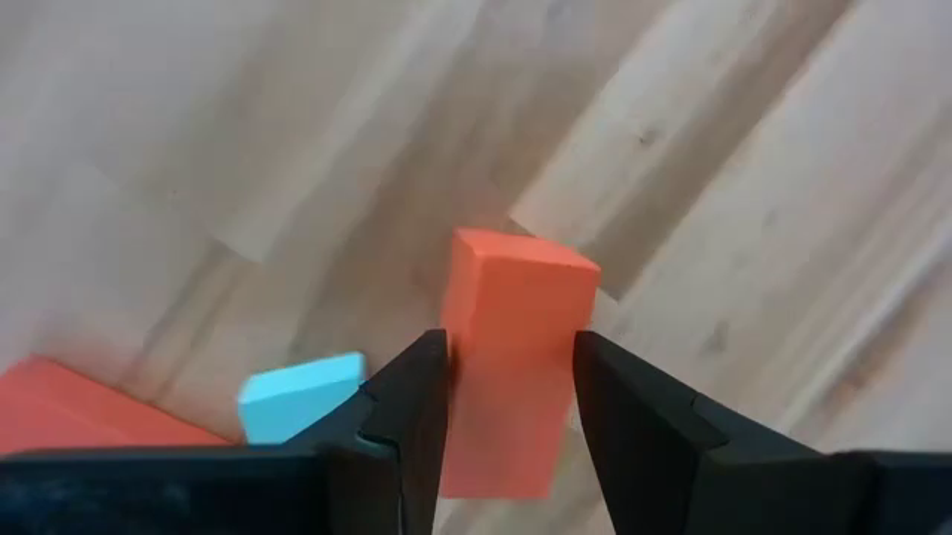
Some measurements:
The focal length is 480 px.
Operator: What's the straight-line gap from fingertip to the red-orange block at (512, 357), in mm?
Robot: 4 millimetres.
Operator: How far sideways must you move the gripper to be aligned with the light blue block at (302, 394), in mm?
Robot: Left 53 millimetres.
